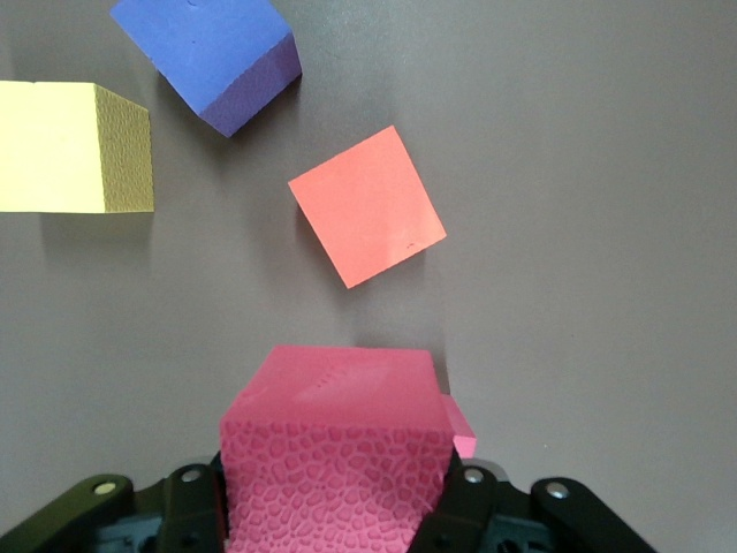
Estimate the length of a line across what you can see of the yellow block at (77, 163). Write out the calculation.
Physical size ≈ 6.0 cm
Opposite edges: (77, 82), (77, 212)
Size in pixels = 212 − 82 = 130 px
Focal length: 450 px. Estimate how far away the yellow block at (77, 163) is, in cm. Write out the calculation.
Distance from the camera = focal length × physical size ÷ size in pixels = 450 × 6.0 ÷ 130 = 20.8 cm
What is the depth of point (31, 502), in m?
0.300
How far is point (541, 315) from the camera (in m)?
0.304
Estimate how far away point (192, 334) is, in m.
0.289
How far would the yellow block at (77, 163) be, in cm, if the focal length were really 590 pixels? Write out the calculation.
Distance from the camera = focal length × physical size ÷ size in pixels = 590 × 6.0 ÷ 130 = 27.2 cm
